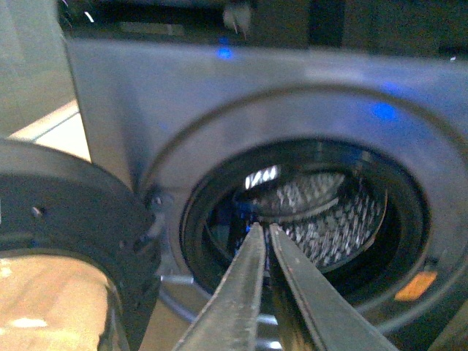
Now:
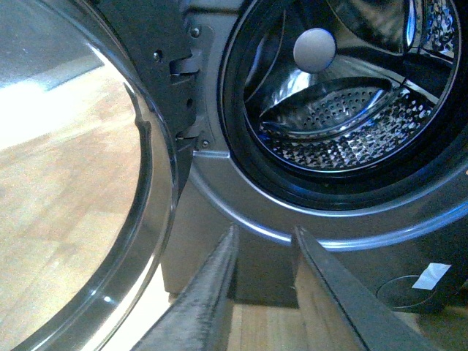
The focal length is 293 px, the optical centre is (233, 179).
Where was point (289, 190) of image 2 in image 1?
hidden
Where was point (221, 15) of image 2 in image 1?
[180, 189]
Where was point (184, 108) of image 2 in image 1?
[149, 264]
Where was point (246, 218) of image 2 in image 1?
hidden
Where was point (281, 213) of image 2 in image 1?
hidden
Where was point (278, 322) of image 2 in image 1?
out of view
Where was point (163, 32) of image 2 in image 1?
[127, 226]
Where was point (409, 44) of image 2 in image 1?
hidden
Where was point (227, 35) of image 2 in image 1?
[185, 201]
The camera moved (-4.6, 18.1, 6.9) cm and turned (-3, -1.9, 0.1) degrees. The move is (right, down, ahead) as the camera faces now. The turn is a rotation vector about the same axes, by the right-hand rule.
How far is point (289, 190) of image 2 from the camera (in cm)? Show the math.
In image 1: hidden, so can't triangulate
Estimated depth ≈ 49.0 cm
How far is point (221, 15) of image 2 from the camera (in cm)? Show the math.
In image 1: (180, 189)
Lens distortion: small
Without the rotation = (180, 189) rotated by (3, 1.9, -0.1) degrees = (190, 174)
Shift in y = 174 - 15 = 159 px
Pixels from centre = 174 - 179 = -5 px
Depth = (focal length · move down - pixels from centre · move ahead) / shift = (293 · 18.1 - (-5) · 6.9) / 159 = (5303.3 - (-34.5)) / 159 = 5337.8 / 159 = 33.6 cm
